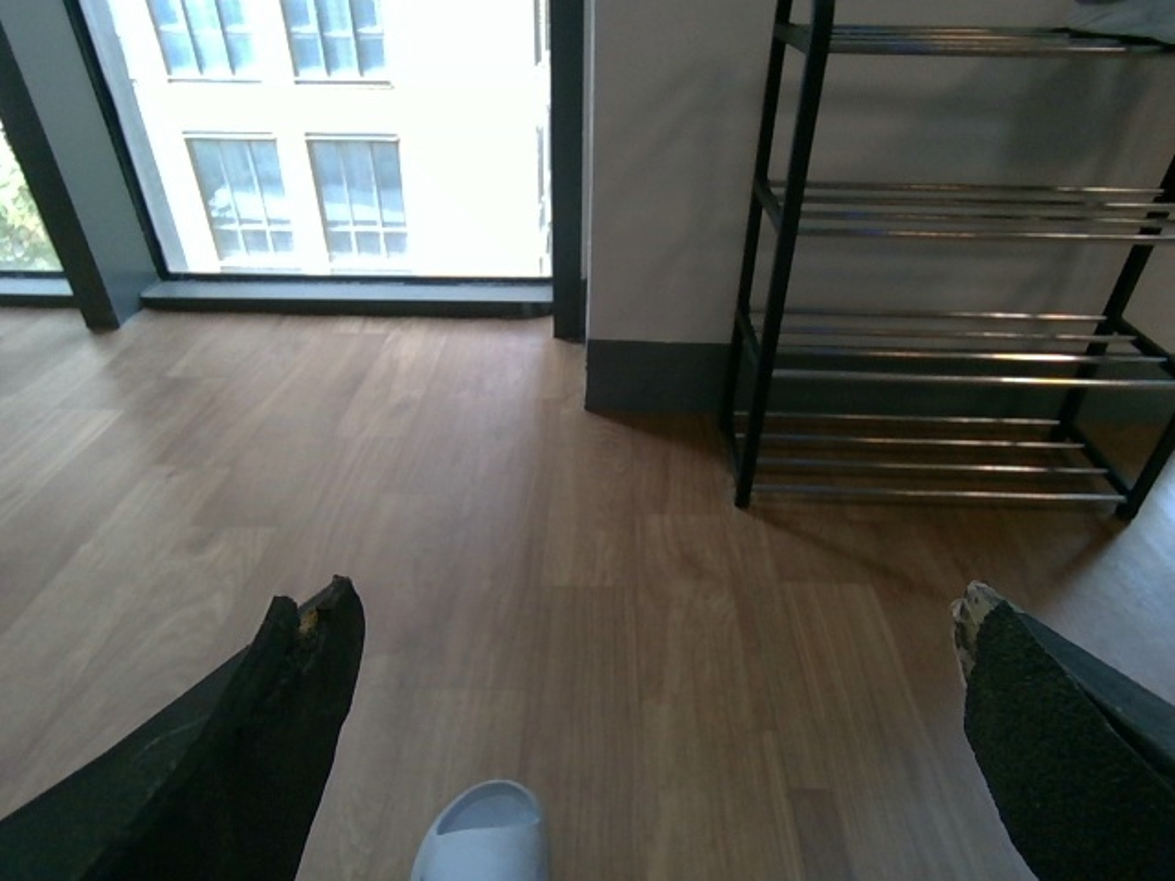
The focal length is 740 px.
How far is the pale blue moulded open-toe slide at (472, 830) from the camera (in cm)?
56.8
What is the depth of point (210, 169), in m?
1.48
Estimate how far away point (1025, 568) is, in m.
0.82
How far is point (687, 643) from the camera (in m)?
0.73
